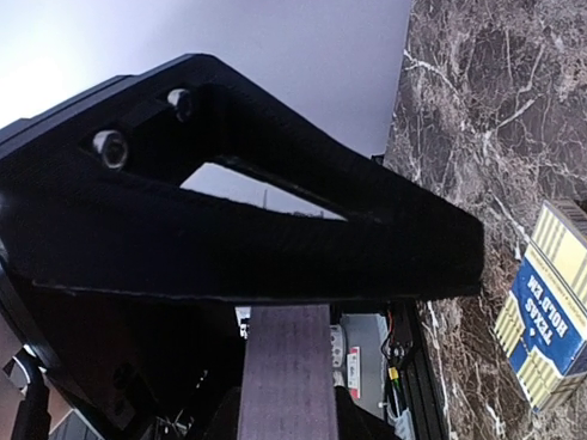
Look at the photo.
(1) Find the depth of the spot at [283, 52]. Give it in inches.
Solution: 19.4 in
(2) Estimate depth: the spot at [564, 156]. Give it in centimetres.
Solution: 18.4 cm
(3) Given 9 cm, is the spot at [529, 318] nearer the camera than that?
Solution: no
